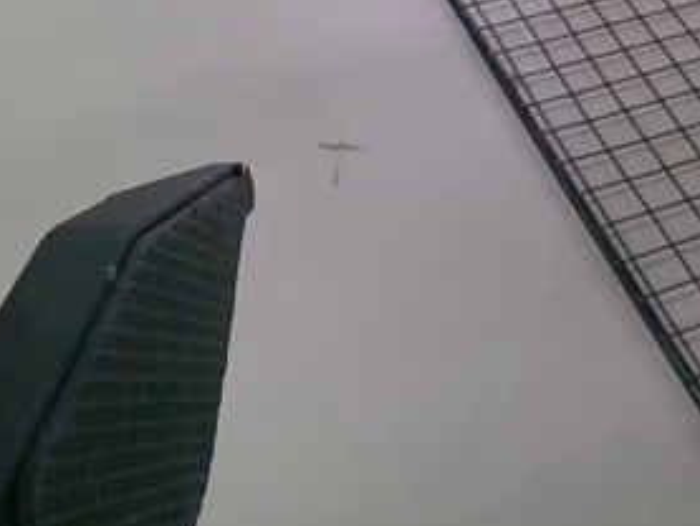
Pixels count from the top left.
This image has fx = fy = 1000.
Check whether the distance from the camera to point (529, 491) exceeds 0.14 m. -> yes
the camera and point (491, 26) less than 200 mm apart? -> no
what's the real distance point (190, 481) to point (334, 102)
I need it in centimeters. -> 22.8 cm
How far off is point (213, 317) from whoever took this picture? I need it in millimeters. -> 94 mm
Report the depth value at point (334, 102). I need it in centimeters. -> 30.4 cm
